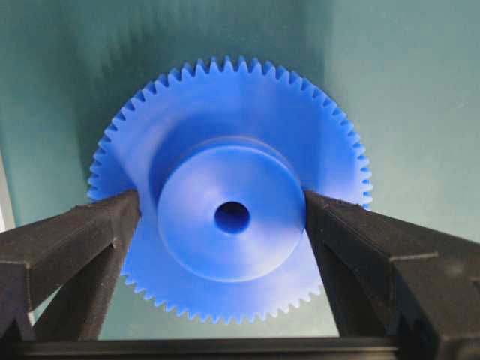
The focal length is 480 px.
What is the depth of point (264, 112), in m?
0.162
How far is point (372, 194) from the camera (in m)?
0.191
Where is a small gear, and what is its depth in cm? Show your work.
Location: (229, 203)
Edges: (157, 305), (292, 71)
Size in the image = sqrt((292 - 157)^2 + (305 - 71)^2) = 270 px
True size ≈ 10.1 cm
Depth = focal length * true size / size in the image = 480 * 10.1 / 270 = 18.0 cm
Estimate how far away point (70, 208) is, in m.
0.189
